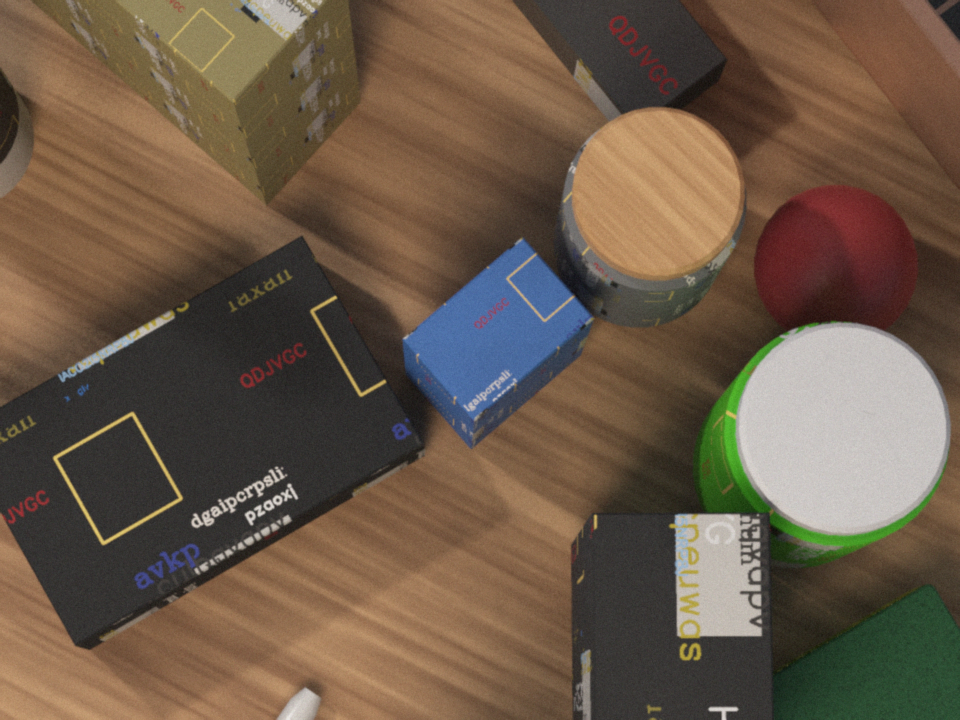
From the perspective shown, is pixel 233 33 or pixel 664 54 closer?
pixel 233 33

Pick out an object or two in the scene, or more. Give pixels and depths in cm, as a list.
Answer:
- ball (835,260): 103.4 cm
- jar (649,216): 98.6 cm

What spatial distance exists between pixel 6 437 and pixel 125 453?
0.048m

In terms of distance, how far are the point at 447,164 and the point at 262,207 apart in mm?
81

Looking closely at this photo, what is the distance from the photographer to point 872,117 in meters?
1.111

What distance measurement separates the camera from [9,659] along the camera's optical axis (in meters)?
1.072

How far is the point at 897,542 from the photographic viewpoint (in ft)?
3.559

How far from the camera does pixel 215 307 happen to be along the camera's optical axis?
1049mm

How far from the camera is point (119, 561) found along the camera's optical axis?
1034 millimetres

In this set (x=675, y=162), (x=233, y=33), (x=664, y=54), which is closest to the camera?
(x=233, y=33)

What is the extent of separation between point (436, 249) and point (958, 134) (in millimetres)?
229

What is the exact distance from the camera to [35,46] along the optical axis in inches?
43.70

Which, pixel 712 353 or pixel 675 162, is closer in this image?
pixel 675 162

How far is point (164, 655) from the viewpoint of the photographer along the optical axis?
1.073m

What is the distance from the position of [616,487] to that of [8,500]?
25.0 cm

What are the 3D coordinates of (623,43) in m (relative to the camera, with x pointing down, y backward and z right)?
(-0.131, -1.076, 0.059)

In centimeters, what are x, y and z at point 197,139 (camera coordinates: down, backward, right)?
(-9.2, -108.6, -11.8)

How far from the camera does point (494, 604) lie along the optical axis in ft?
3.538
